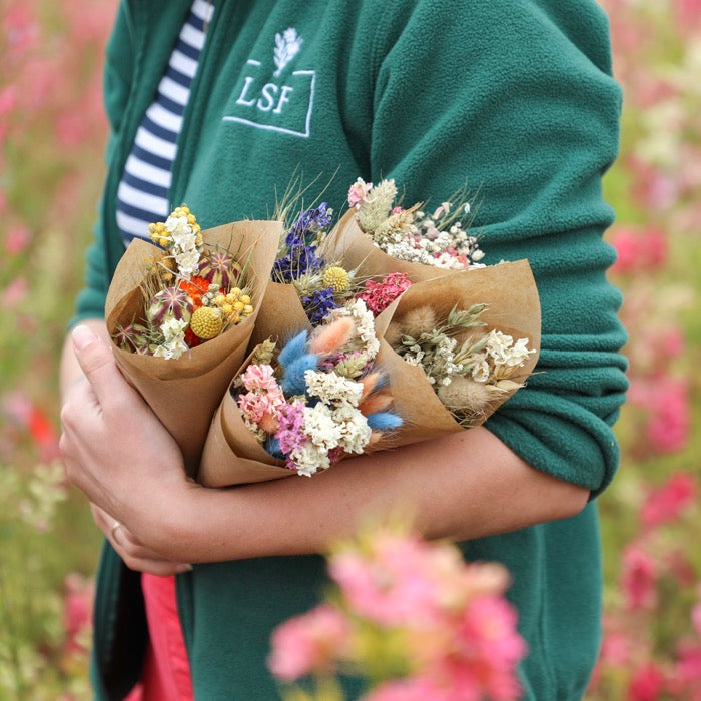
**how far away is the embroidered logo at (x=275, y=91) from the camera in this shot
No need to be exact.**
34 inches

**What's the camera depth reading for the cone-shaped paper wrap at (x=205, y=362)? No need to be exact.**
28 inches

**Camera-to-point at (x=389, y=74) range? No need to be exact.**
31 inches

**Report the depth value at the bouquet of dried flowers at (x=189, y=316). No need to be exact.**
28 inches

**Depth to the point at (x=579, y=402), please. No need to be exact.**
32 inches

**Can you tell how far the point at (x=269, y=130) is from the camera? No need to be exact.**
34 inches

